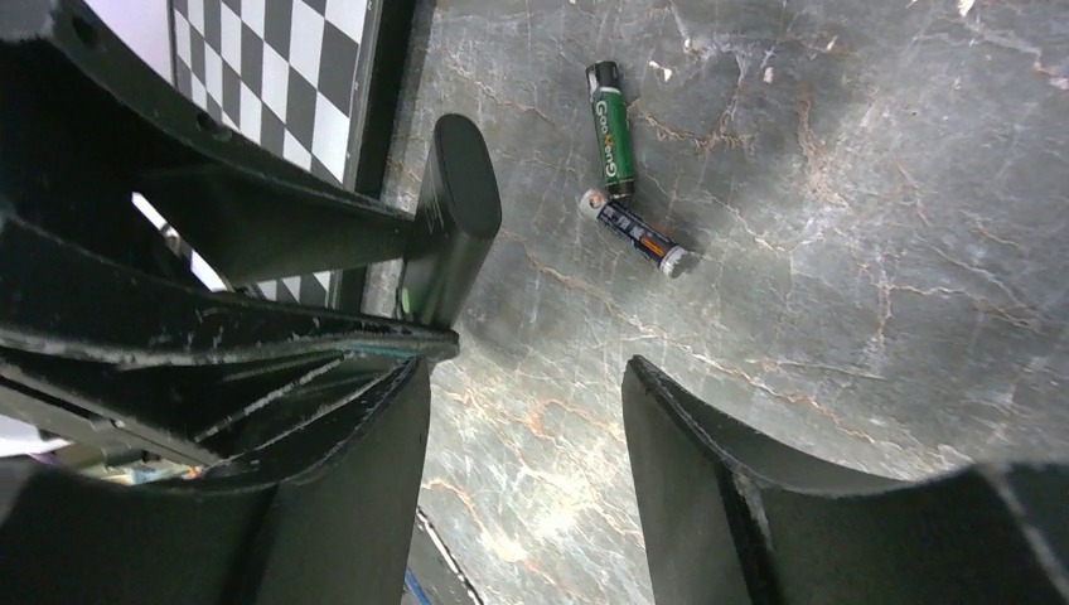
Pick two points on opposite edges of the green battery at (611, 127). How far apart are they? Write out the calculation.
Actual span ≈ 4.4 cm
Opposite edges: (601, 61), (623, 197)
Span in the image = √((623 − 601)² + (197 − 61)²) = 138 px
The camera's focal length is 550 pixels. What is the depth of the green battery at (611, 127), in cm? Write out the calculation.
Depth = focal length × actual span ÷ span in the image = 550 × 4.4 ÷ 138 = 17.5 cm
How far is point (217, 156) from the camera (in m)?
0.142
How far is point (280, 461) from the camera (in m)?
0.077
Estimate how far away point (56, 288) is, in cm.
9.7
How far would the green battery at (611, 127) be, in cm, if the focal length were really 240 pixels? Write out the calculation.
Depth = focal length × actual span ÷ span in the image = 240 × 4.4 ÷ 138 = 7.7 cm
